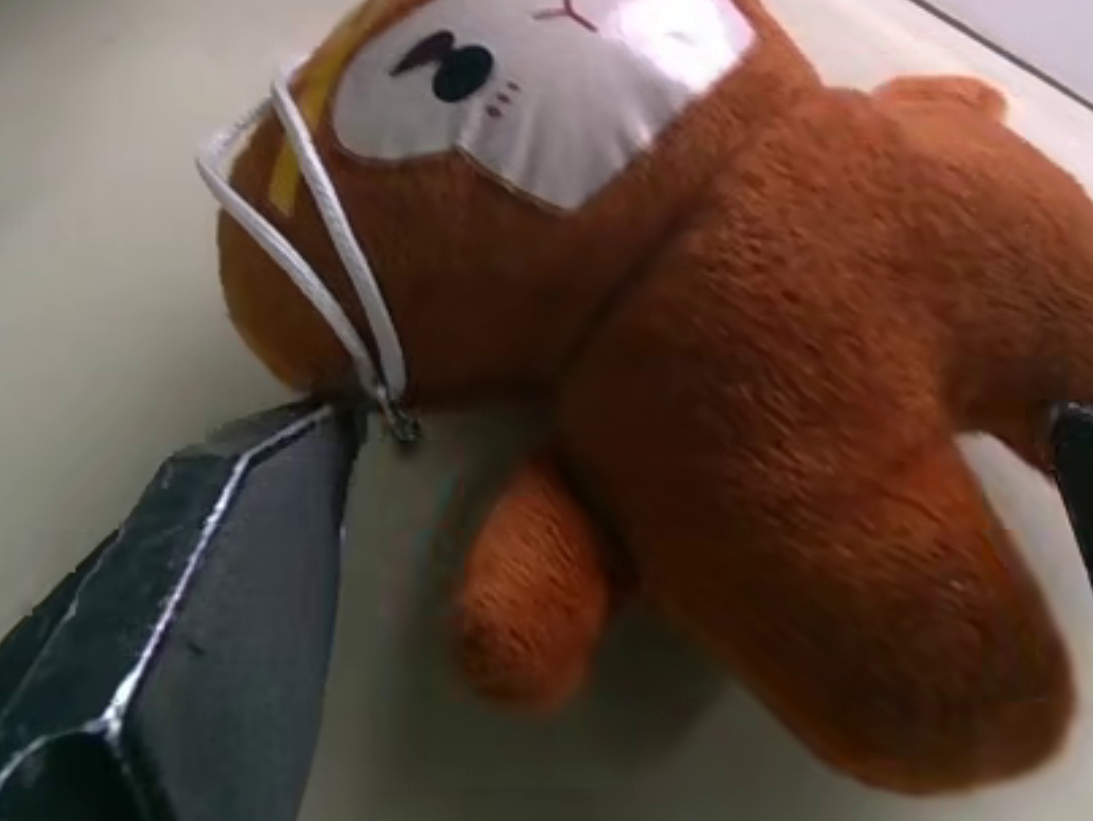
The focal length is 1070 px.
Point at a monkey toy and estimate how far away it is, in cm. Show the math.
Pixel: (692, 317)
Edges: (226, 136), (1000, 519)
Apparent size = √((1000 - 226)² + (519 - 136)²) = 864 px
Physical size ≈ 8.8 cm
Distance from the camera = focal length × physical size / apparent size = 1070 × 8.8 / 864 = 10.9 cm
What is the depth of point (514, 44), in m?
0.112
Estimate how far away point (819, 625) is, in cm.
9.7
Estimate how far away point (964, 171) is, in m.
0.109
